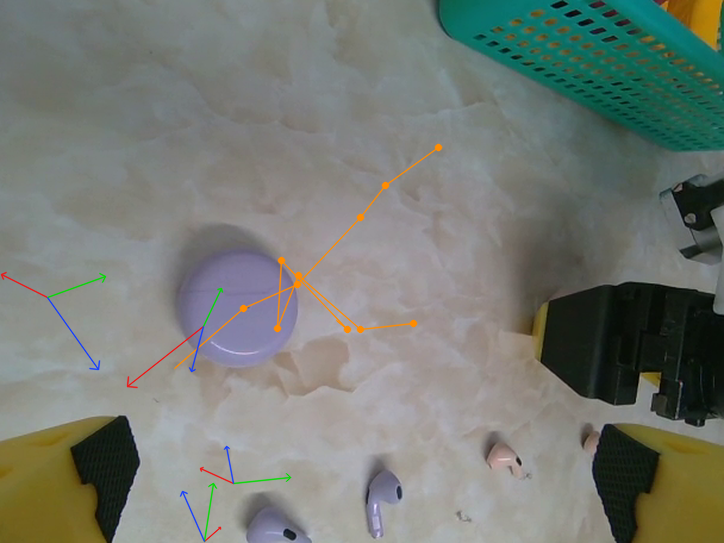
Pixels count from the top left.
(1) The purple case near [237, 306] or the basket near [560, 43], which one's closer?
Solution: purple case
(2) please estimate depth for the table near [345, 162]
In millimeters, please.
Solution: 242
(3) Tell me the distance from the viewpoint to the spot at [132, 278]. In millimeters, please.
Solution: 186
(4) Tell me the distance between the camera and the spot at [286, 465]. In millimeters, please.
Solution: 212
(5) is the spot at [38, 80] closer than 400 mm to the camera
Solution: yes
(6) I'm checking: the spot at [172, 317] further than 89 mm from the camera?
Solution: yes
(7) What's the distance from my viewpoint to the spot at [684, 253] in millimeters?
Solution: 251
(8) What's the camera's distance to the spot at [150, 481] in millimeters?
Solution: 183
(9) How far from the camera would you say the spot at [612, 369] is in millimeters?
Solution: 239
